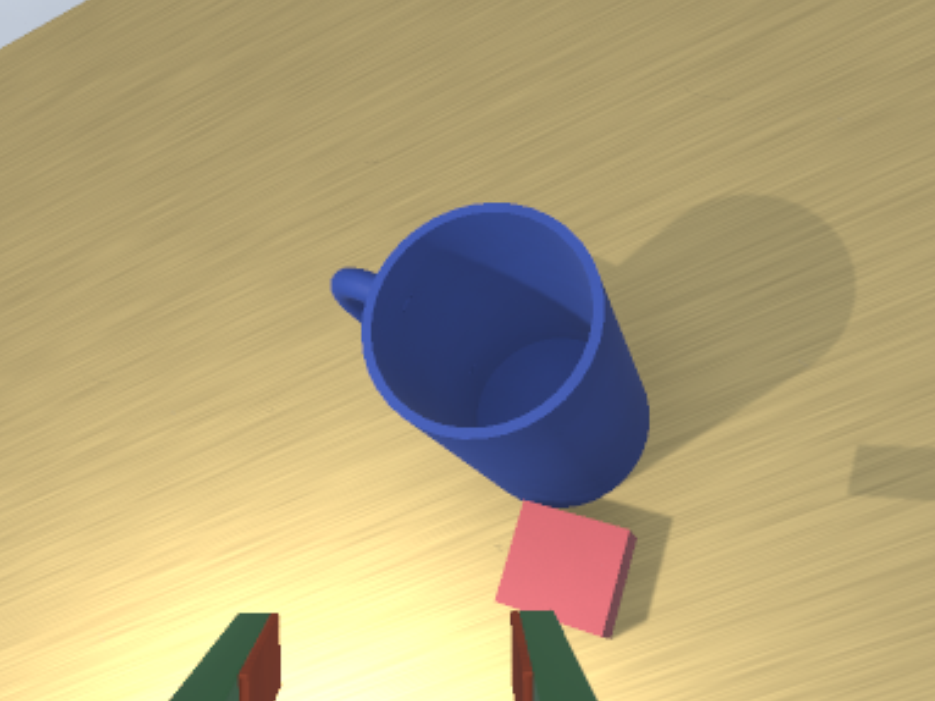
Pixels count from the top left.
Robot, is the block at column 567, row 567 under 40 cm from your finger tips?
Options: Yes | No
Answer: Yes
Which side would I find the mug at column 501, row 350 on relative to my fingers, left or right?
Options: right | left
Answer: right
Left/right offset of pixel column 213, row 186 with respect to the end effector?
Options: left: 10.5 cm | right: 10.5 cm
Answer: left: 10.5 cm
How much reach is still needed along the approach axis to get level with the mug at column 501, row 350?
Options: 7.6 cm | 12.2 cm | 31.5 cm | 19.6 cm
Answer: 19.6 cm
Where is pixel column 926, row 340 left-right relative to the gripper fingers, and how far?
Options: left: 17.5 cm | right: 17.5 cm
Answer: right: 17.5 cm
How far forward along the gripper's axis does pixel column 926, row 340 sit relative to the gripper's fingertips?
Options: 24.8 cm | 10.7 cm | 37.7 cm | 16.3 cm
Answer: 16.3 cm
